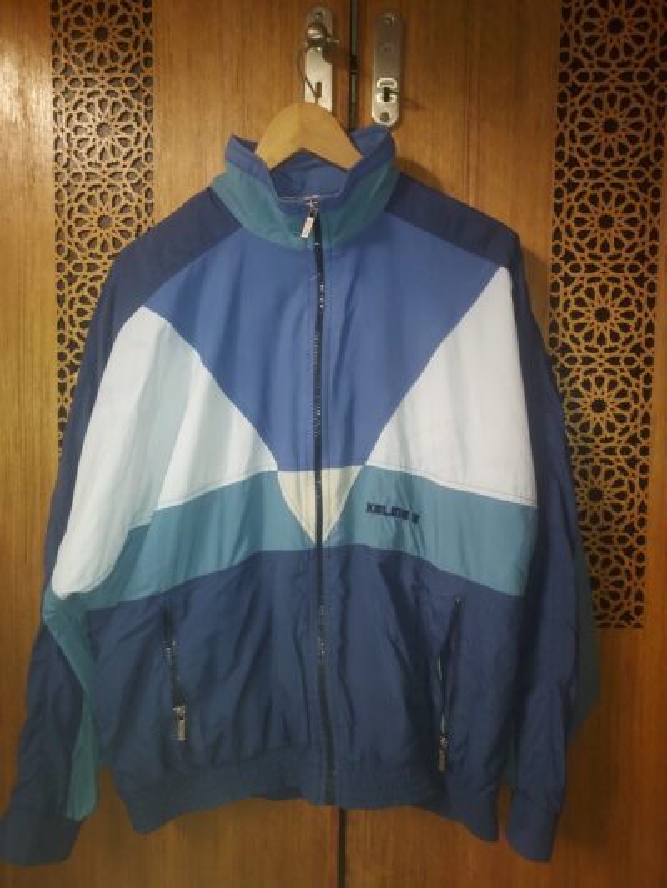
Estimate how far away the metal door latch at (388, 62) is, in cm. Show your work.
Opposite edges: (389, 12), (385, 126)
Actual size ≈ 14.0 cm
Apparent size = sqrt((389 - 385)^2 + (126 - 12)^2) = 114 px
Focal length ≈ 620 px
Depth = focal length * actual size / apparent size = 620 * 14.0 / 114 = 76.1 cm
